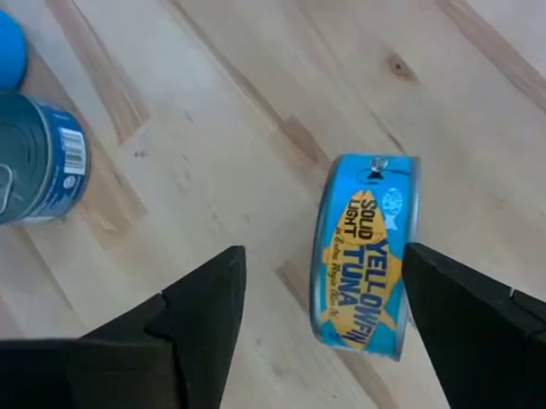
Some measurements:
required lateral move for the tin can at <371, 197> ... Right.
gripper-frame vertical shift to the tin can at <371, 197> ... 12 millimetres up.
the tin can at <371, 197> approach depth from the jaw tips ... 26 millimetres.
